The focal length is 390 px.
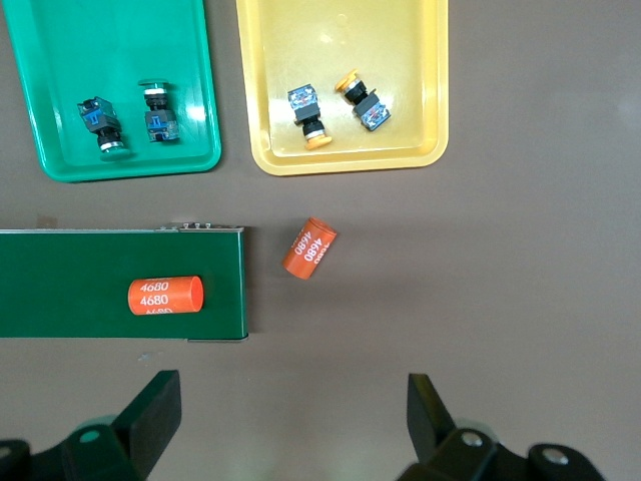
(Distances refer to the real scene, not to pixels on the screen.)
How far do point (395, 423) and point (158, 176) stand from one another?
0.536m

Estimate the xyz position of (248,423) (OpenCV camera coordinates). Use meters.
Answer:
(-0.123, 0.300, 0.638)

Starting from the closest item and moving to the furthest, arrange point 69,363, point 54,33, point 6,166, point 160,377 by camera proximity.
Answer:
point 160,377 → point 54,33 → point 6,166 → point 69,363

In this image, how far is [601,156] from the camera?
1.792 ft

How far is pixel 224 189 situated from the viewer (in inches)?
22.07

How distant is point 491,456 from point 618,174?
24.05 inches

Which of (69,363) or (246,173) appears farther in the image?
(69,363)

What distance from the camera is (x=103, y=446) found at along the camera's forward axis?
0.337 feet

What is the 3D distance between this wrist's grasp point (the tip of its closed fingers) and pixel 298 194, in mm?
418

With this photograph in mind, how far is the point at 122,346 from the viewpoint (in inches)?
24.08

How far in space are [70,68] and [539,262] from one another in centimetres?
72.5

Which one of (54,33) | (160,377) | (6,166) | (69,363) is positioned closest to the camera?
(160,377)

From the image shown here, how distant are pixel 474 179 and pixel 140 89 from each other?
0.485m

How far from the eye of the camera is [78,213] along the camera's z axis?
569 millimetres

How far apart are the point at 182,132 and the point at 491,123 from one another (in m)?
0.432

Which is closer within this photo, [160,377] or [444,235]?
[160,377]

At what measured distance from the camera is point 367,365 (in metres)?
0.615

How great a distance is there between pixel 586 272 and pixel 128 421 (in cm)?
65.3

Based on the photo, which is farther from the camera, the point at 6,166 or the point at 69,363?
the point at 69,363

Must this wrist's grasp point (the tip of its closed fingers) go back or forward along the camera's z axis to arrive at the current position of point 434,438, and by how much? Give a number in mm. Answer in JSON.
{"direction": "back", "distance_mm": 50}

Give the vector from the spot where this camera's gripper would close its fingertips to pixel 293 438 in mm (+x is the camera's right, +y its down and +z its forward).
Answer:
(-38, 268, 480)

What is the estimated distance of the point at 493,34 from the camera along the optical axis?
0.513 metres

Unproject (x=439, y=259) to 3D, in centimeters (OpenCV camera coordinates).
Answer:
(17.3, 2.5, 57.8)

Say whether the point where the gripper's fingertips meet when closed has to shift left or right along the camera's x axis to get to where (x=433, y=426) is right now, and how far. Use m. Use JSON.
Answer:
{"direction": "right", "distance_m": 0.043}

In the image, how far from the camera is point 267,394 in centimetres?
62.7

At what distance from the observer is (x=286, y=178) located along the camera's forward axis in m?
0.556

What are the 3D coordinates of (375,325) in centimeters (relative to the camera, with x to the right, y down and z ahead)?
(8.1, 12.9, 60.1)
